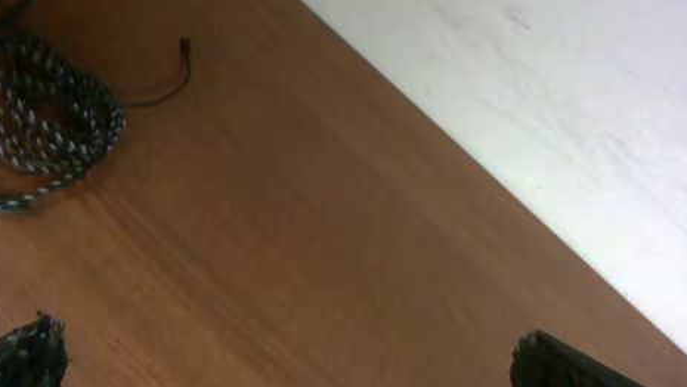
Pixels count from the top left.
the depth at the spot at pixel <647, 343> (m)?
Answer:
0.673 m, roughly.
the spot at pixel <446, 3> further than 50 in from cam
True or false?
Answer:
False.
